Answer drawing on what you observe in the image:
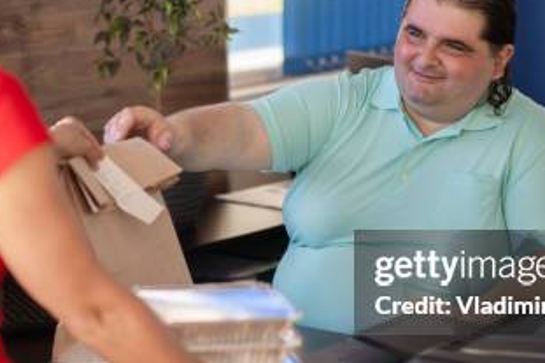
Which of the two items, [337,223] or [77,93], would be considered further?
[77,93]

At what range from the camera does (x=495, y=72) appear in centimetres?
261

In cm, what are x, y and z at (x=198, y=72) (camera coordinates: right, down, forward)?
(-22, -33, 430)

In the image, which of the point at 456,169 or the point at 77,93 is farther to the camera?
the point at 77,93

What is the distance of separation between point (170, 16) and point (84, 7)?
299 millimetres

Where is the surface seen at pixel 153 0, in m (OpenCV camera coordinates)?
(-0.31, -0.46, 3.69)

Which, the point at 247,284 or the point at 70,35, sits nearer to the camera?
the point at 247,284

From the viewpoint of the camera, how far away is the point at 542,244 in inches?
101

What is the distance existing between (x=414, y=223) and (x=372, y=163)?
5.3 inches

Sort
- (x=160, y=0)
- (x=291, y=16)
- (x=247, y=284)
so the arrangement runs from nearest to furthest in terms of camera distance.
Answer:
1. (x=247, y=284)
2. (x=160, y=0)
3. (x=291, y=16)

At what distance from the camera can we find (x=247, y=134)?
260 cm

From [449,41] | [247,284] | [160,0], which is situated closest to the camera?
[247,284]

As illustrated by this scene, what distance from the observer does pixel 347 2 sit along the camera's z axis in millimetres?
5054

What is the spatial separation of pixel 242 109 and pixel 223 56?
1774 mm

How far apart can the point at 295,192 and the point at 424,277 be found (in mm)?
295

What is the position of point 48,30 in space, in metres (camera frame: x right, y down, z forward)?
(-0.59, -0.39, 3.74)

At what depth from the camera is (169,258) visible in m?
2.28

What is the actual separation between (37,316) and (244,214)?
4.62ft

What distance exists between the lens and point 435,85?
256 centimetres

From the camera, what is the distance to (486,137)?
2.61 meters

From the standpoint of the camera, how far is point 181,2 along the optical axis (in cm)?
372

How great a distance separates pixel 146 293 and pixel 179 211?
179cm

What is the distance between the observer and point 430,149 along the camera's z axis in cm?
263
